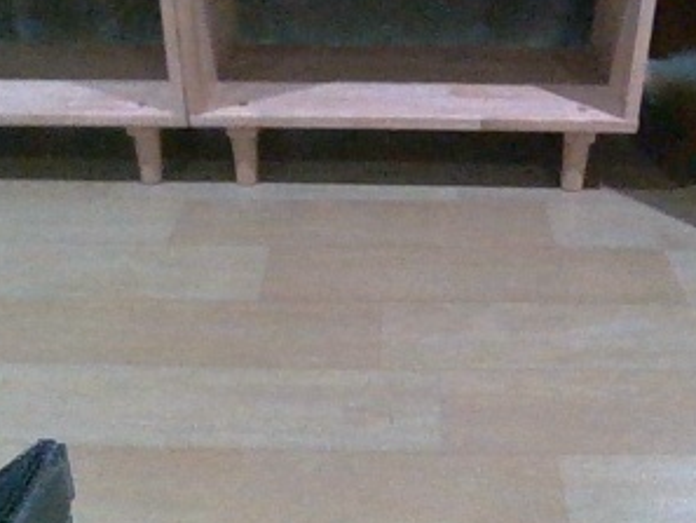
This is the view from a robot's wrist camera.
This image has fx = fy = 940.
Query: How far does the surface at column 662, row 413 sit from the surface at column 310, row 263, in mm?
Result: 432
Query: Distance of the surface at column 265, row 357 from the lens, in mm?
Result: 956
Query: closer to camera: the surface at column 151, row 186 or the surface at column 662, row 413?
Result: surface at column 662, row 413
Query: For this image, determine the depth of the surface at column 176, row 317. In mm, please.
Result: 1011
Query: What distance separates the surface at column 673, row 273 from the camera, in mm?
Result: 1084
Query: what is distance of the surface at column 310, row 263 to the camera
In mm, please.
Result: 1102
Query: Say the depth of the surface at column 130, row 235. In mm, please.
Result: 1153
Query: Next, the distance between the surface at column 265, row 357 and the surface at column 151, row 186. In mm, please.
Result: 410
